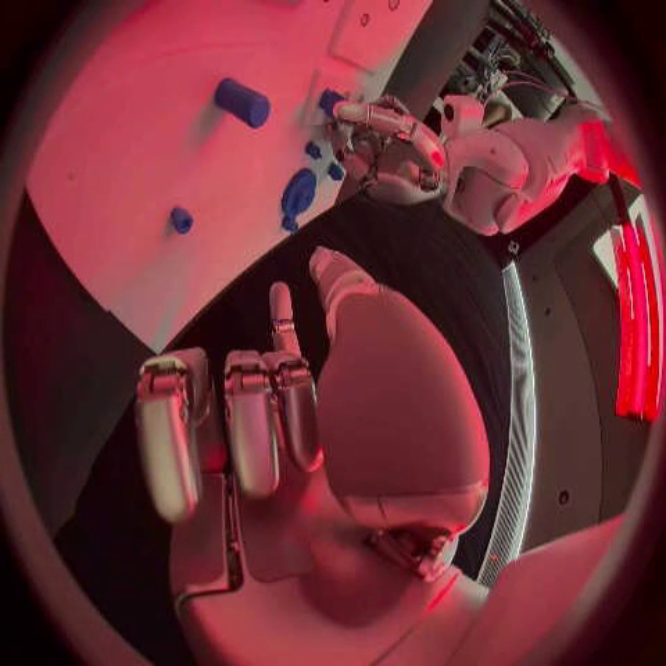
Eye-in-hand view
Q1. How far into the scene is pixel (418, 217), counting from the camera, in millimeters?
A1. 1230 millimeters

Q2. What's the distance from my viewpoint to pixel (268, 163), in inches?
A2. 6.0 inches

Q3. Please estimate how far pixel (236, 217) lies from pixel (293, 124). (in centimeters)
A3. 9.6 centimeters

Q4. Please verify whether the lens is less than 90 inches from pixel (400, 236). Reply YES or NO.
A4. YES

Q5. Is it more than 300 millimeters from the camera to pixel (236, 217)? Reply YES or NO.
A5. NO

